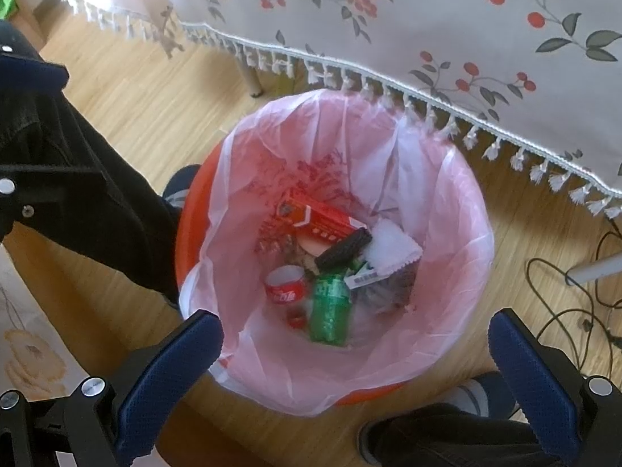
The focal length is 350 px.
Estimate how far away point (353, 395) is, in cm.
26.3
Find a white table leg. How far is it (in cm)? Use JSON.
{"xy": [617, 267], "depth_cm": 40.5}
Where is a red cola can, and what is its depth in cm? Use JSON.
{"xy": [286, 288], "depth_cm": 49.1}
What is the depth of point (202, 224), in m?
0.335
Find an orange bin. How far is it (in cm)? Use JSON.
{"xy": [191, 213], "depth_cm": 32.6}
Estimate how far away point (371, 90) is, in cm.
32.1
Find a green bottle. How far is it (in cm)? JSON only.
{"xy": [328, 306], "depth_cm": 51.4}
